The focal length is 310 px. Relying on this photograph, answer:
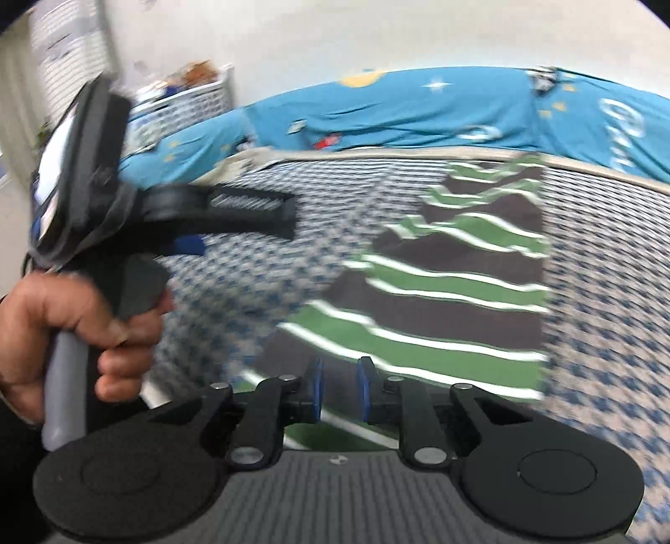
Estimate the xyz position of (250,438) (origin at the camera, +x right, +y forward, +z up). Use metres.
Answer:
(-0.019, 0.061, -0.032)

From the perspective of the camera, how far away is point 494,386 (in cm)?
16.8

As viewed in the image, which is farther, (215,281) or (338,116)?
(338,116)

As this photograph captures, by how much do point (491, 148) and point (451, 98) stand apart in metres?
0.123

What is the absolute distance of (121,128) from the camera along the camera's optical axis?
109 millimetres

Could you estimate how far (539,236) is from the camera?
0.869 ft

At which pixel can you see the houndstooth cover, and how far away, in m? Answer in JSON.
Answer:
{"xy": [594, 267], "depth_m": 0.223}

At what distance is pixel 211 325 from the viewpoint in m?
0.297

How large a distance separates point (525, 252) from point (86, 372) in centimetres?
34.8

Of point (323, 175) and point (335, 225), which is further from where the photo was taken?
point (323, 175)

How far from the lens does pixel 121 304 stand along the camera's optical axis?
0.143 m

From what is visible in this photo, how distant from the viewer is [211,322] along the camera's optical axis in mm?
299

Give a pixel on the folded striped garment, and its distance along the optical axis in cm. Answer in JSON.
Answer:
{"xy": [456, 288], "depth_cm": 24.3}

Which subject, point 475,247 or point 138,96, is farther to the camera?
point 138,96

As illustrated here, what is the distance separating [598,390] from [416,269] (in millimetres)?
183

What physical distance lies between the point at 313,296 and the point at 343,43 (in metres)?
0.650

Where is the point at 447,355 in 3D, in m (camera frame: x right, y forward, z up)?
(0.072, 0.196, -0.043)

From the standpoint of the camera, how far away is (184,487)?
0.043 metres

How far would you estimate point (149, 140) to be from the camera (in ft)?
1.989
